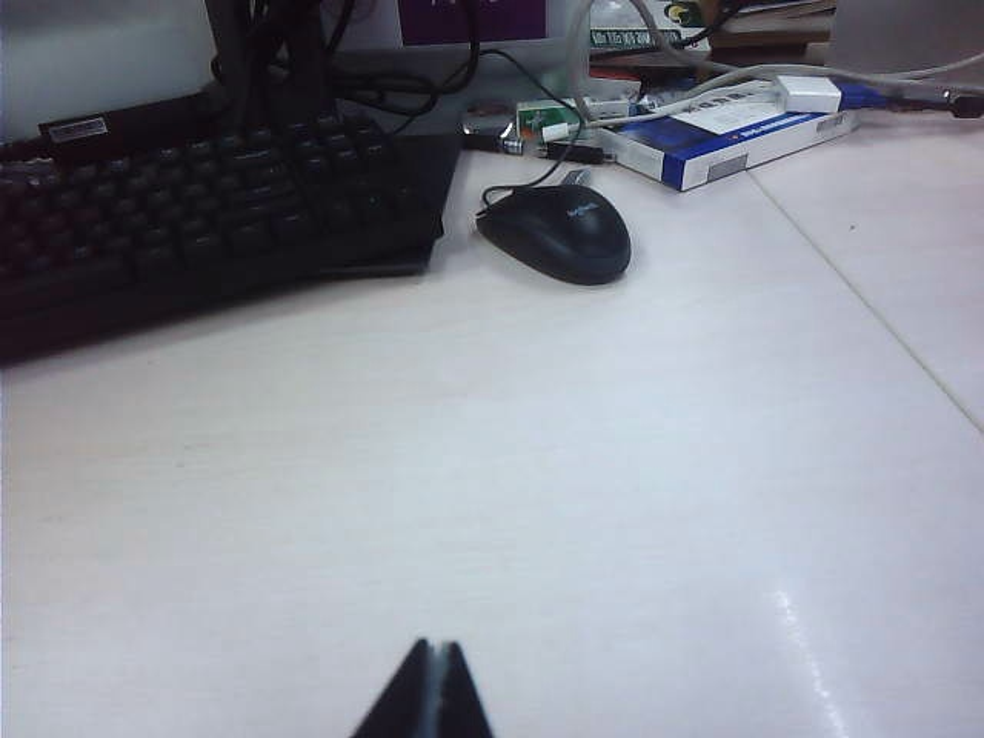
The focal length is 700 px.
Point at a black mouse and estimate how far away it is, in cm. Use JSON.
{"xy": [561, 234], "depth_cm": 39.1}
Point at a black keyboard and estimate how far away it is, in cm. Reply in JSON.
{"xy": [186, 202], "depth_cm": 40.4}
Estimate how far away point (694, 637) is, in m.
0.226
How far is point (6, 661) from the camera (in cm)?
23.0
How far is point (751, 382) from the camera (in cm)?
32.3
